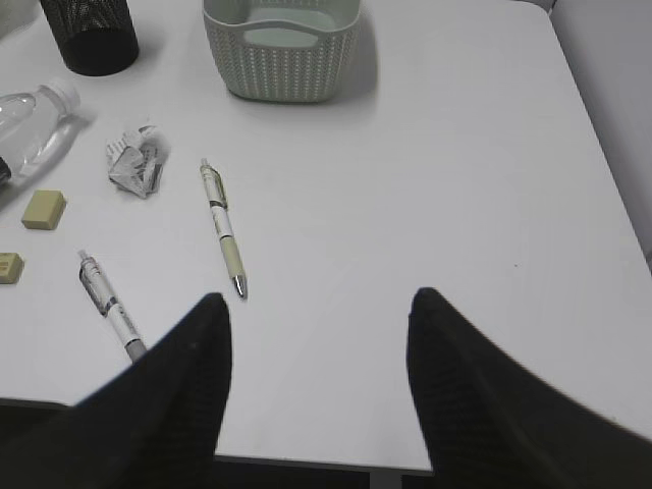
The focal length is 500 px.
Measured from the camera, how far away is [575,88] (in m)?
0.56

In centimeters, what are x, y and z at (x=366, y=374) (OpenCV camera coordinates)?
(2.7, 10.4, 34.9)

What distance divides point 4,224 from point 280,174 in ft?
0.75

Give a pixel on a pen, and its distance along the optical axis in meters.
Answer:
(222, 227), 0.405 meters

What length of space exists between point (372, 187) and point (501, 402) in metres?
0.38

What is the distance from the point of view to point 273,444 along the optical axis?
31.9 cm

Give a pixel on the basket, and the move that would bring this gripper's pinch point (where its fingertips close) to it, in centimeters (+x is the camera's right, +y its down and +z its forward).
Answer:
[280,52], offset (-4.1, -18.0, 32.7)

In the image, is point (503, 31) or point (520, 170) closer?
point (520, 170)

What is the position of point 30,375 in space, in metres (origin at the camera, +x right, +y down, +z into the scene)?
(-0.199, 0.100, 0.336)

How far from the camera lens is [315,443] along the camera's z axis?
0.32m

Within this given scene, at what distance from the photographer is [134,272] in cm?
38.6

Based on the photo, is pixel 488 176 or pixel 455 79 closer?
pixel 488 176

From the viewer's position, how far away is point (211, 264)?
0.39 m

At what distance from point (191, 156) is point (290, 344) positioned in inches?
8.16

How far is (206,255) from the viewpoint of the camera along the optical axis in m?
0.40

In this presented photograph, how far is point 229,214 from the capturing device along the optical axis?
425 mm

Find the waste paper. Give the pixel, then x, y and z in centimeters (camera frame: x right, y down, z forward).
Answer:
[136, 164], at (-16.8, -5.4, 43.9)

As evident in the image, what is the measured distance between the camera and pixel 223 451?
1.033 feet

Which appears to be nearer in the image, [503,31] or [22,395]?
[22,395]

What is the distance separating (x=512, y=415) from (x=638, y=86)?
1.697 ft
